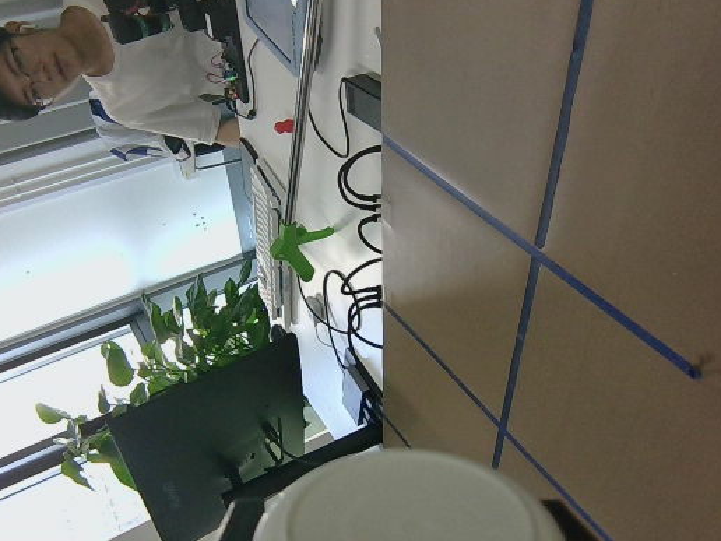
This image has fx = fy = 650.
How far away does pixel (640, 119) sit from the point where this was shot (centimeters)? 40.8 centimeters
